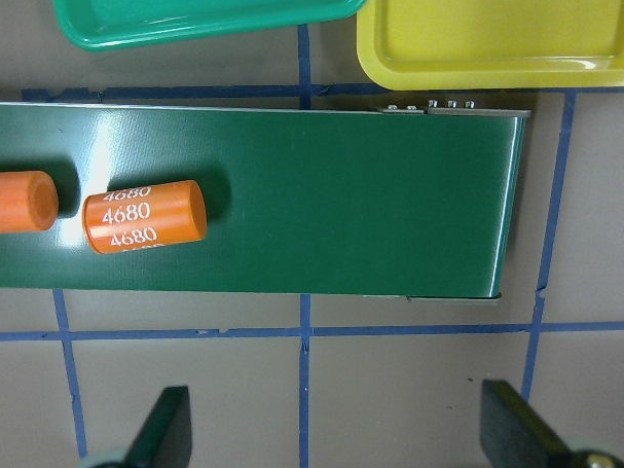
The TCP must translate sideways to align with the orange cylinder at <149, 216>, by 121 millimeters to the left.
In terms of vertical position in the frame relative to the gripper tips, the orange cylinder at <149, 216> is further up.
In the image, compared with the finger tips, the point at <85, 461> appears lower.
